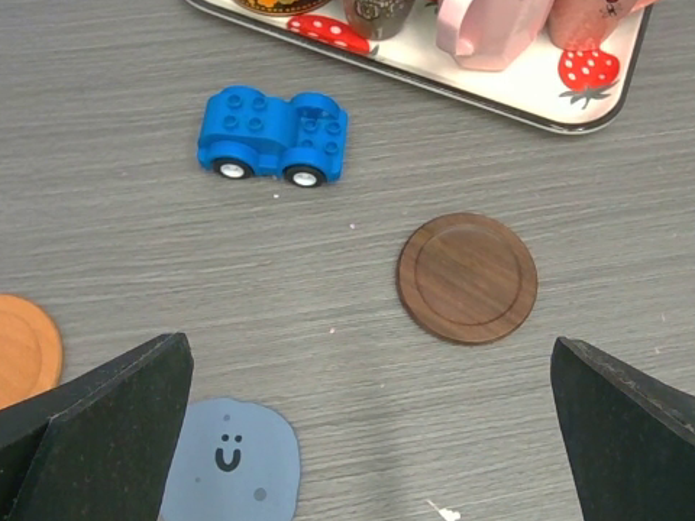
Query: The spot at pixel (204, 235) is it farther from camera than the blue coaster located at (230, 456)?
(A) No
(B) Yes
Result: B
